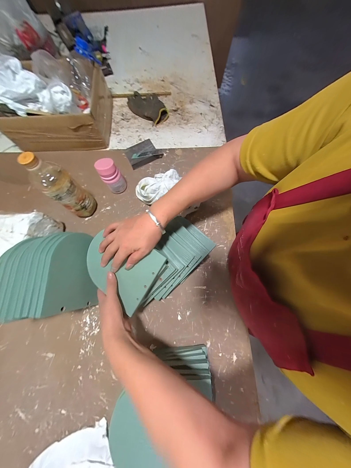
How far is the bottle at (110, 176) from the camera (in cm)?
44.4
